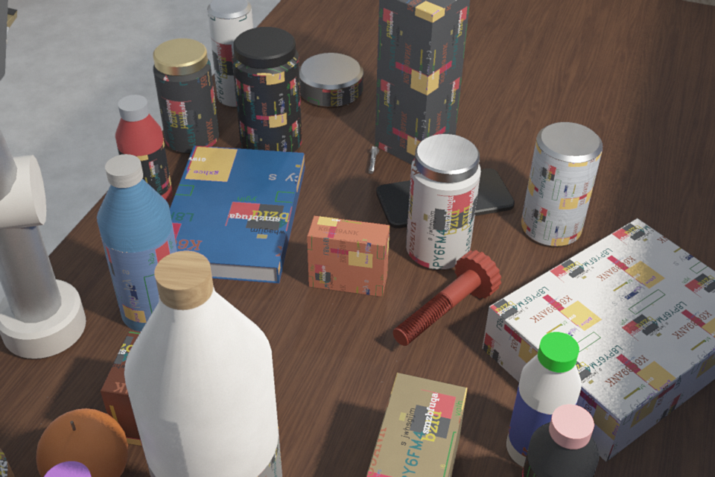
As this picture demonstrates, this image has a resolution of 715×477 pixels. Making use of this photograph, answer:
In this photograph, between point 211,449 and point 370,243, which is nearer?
point 211,449

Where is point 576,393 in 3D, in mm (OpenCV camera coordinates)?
(171, 121, 685)

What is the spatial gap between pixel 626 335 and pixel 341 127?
47.4 centimetres

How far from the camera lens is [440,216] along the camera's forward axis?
86.2 centimetres

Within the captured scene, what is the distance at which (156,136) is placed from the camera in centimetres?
93.4

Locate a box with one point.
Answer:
(348, 256)

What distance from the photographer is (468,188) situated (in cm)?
84.6

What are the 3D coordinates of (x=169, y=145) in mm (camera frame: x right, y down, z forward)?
(-227, -112, 1057)

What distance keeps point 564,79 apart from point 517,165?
0.209 m

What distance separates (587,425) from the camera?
0.634 metres

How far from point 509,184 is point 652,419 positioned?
34.9 centimetres

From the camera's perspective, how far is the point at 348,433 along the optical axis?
769mm

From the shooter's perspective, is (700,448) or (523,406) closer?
(523,406)

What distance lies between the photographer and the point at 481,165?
1050 mm

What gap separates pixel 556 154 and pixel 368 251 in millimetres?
210

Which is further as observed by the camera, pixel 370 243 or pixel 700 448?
pixel 370 243

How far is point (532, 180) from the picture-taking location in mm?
911

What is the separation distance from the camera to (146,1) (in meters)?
3.009
